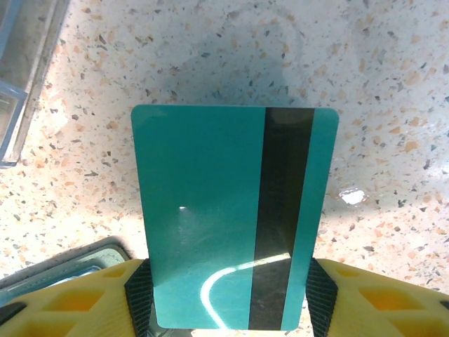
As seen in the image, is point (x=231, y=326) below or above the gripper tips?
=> below
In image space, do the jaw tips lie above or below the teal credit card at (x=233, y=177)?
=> below
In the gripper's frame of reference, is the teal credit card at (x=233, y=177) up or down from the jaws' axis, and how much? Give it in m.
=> up by 0.037 metres
